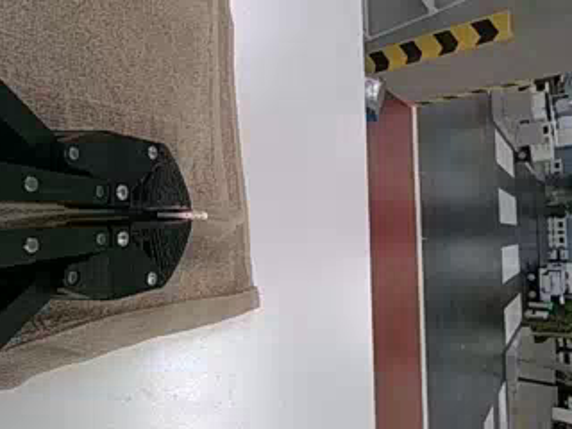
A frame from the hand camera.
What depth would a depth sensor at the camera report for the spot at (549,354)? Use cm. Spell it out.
Eight hundred four centimetres

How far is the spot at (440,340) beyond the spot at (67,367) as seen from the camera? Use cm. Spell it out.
Three hundred five centimetres

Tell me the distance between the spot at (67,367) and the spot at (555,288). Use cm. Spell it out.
Nine hundred eighty-one centimetres

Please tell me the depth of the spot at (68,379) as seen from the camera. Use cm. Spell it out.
Twenty centimetres

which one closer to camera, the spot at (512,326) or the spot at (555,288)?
The spot at (512,326)

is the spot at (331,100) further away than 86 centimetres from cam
No

